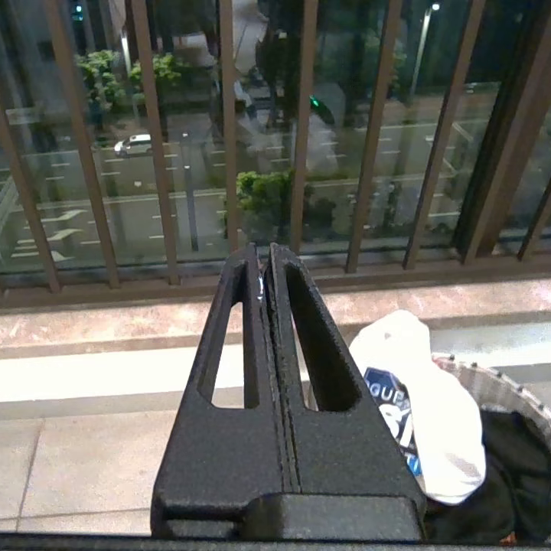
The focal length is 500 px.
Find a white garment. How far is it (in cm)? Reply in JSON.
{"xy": [392, 345], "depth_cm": 79.4}
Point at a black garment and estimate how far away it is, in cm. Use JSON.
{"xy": [511, 506], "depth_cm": 71.2}
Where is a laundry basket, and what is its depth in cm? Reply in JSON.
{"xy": [497, 392], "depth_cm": 85.6}
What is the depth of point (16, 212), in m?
0.981
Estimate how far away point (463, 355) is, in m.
1.167
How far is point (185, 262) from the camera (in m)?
1.085
